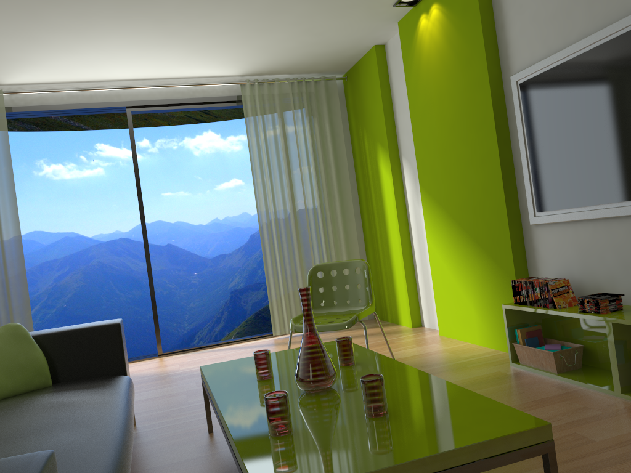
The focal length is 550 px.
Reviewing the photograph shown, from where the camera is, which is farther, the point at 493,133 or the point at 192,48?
the point at 192,48

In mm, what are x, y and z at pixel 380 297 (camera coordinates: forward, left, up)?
(5649, -672, -627)

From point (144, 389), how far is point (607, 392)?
3015mm

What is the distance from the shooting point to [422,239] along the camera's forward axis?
4842mm

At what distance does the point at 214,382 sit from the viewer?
2.45m

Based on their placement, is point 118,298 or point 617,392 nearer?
point 617,392

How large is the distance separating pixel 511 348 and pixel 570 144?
1254 mm

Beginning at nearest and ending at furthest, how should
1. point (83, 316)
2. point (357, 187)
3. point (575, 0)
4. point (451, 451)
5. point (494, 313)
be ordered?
point (451, 451)
point (575, 0)
point (494, 313)
point (357, 187)
point (83, 316)

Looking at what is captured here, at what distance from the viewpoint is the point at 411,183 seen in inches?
193

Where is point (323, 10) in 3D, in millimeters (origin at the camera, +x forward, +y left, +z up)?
(4124, -58, 1709)

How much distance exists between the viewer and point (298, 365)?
2093 millimetres

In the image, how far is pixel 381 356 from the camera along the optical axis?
2540 mm

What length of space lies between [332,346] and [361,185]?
3.08m

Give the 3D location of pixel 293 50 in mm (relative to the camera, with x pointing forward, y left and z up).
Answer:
(4895, 201, 1670)

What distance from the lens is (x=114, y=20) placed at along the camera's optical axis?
3836 millimetres

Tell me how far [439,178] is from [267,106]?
6.91 feet

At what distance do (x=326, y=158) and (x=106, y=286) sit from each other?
273 inches

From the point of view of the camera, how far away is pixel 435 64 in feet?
13.4

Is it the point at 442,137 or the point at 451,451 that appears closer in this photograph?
the point at 451,451

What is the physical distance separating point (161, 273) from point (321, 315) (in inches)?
323

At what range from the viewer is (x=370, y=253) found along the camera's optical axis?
5.76 meters

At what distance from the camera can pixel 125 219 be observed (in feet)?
36.2

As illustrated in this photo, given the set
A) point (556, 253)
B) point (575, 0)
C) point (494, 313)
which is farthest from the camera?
point (494, 313)
